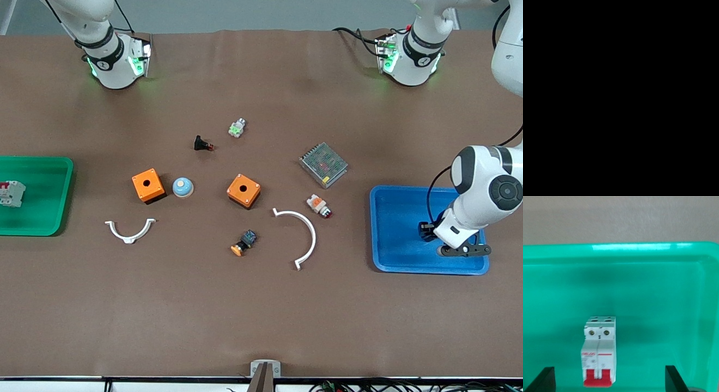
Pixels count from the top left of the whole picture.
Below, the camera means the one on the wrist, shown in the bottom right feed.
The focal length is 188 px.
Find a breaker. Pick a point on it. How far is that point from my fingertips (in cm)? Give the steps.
Where the fingertips would meet: at (610, 369), depth ≈ 16.4 cm
Breaker: at (599, 351), depth ≈ 20.6 cm
Forward = object depth - fingertip depth = 20.6 - 16.4 = 4.2 cm
Right of the fingertips ≈ -1.4 cm
Down from the fingertips ≈ -0.4 cm
Distance = √(forward² + right² + down²) = √(4.2² + (-1.4)² + (-0.4)²) = 4.4 cm
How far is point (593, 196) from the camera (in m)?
0.219
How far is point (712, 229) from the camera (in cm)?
22.7
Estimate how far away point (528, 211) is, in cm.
22.5
